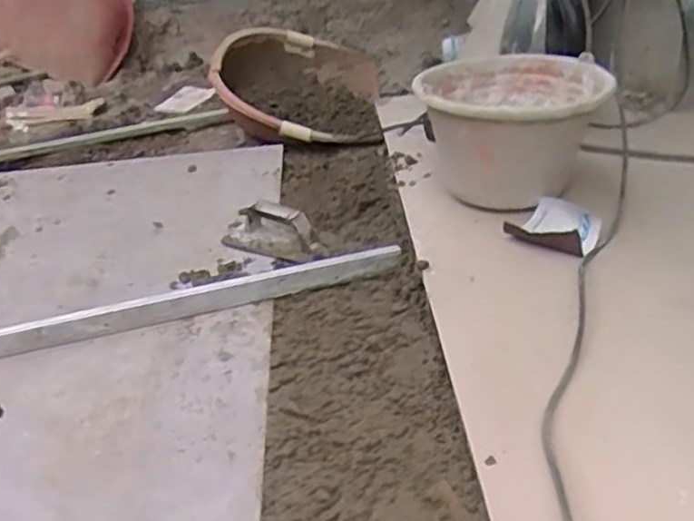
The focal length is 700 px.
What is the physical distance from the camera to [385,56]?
2.109 m

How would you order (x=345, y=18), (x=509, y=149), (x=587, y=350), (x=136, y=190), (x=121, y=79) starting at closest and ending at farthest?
1. (x=587, y=350)
2. (x=509, y=149)
3. (x=136, y=190)
4. (x=121, y=79)
5. (x=345, y=18)

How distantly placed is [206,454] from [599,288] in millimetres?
456

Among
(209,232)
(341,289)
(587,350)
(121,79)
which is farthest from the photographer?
(121,79)

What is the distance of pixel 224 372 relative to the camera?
2.780 feet

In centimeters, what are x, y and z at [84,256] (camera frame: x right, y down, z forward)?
(-40.8, -0.6, 107.9)

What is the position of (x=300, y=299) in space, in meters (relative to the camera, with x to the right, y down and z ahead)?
(-0.064, 0.055, 0.974)

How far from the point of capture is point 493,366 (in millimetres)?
686

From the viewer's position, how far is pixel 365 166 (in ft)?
4.337

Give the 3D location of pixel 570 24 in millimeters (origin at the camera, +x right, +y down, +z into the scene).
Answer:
(338, -357, 1080)

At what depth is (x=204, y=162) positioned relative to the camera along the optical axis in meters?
1.406

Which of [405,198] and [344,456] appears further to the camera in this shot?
[405,198]

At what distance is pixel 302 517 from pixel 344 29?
194.8 cm

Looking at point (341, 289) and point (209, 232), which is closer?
point (341, 289)

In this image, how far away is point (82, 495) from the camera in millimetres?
704

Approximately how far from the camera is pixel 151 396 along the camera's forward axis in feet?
2.648

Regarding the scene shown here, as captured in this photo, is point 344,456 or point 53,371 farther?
point 53,371

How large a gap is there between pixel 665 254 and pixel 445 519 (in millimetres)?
402

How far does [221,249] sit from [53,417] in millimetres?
379

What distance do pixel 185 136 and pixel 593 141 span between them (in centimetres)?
98.3

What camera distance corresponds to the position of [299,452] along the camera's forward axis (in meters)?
0.737

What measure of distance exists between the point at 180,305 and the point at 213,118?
2.821 ft

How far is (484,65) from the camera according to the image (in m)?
1.022
